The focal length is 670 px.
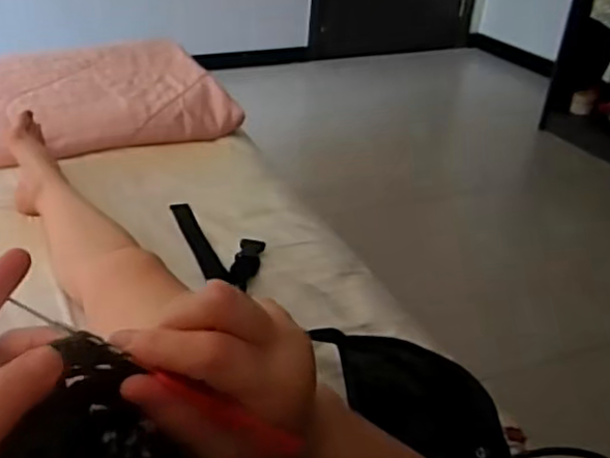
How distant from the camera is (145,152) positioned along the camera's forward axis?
3.993ft

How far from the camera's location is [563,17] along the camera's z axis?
8.858 feet

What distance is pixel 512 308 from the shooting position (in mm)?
2012

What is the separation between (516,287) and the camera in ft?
6.582

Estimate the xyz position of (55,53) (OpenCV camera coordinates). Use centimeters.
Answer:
(-57.7, -40.5, 149.6)

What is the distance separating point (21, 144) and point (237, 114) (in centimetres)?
43.6

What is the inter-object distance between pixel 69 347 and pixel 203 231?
782mm

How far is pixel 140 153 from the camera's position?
1213mm

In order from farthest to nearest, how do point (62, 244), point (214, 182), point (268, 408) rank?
1. point (214, 182)
2. point (62, 244)
3. point (268, 408)

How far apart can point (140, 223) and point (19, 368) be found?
2.660 ft

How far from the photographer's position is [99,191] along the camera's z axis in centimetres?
108.5

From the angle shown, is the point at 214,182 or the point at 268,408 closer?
the point at 268,408

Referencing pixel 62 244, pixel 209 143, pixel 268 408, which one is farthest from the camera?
pixel 209 143

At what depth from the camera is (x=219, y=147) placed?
4.159ft

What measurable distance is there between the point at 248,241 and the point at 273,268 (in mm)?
56

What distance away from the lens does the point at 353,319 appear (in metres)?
0.868

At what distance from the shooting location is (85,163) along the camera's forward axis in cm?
115.8

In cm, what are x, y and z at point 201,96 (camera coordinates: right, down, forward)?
(-21.1, -26.5, 133.2)

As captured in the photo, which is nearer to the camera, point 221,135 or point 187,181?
point 187,181

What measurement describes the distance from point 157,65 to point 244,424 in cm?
133.2

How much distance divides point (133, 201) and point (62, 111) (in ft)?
1.012

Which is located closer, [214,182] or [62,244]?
[62,244]

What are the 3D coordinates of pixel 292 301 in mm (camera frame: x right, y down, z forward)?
(-19, 96, 895)
